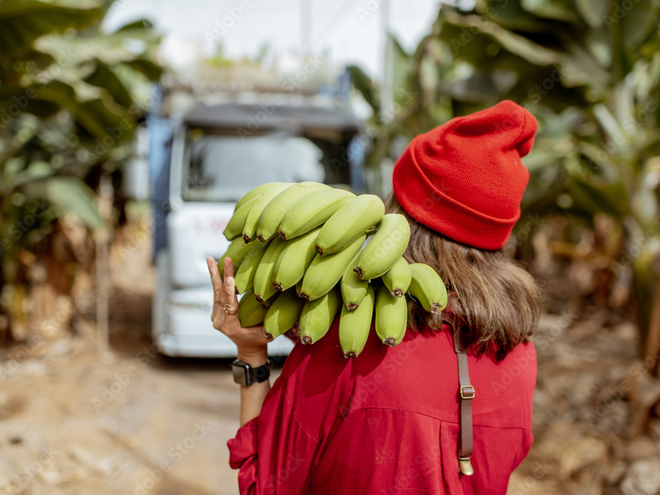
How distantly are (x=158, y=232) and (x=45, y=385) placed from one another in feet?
5.68

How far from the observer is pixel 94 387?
14.7ft

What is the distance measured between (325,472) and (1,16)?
3.62 m

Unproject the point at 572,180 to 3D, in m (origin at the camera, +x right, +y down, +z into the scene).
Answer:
(1.80, -0.50, 3.82)

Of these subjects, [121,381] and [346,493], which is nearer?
[346,493]

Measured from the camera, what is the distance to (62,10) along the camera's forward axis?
10.9ft

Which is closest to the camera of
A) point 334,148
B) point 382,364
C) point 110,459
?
point 382,364

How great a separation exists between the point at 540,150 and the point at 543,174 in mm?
2070

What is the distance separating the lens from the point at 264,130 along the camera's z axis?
16.3 ft

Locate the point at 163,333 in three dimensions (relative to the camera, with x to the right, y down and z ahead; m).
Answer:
(-1.61, 0.83, 4.94)

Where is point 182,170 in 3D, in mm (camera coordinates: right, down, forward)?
(-1423, -744, 4906)

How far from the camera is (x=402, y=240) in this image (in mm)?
1150

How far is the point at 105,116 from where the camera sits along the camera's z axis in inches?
171

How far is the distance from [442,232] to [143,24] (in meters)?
4.88

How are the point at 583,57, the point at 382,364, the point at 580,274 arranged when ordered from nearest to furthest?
the point at 382,364
the point at 583,57
the point at 580,274

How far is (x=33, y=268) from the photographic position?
5.76 m

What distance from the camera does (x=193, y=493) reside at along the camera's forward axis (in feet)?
9.79

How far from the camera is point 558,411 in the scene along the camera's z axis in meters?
4.05

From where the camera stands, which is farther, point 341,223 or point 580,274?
point 580,274

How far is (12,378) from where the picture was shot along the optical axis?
14.8ft

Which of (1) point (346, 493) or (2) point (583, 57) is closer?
(1) point (346, 493)

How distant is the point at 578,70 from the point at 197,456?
390 cm

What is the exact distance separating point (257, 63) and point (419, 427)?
19.6ft
